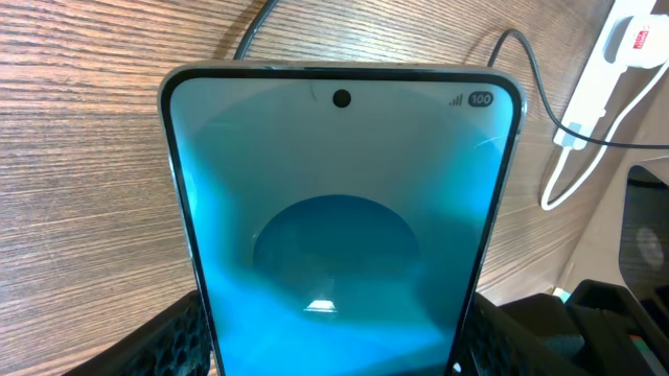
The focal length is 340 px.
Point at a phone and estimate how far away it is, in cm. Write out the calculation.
Location: (340, 161)
Opposite edges: (182, 219), (493, 218)
Size in the image = sqrt((493 - 182)^2 + (219 - 218)^2) = 311 px
Actual size: about 7.0 cm
Distance from the camera = focal length * actual size / size in the image = 340 * 7.0 / 311 = 7.7 cm
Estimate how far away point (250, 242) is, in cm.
8.0
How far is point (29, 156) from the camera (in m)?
0.126
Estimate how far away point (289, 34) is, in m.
0.168
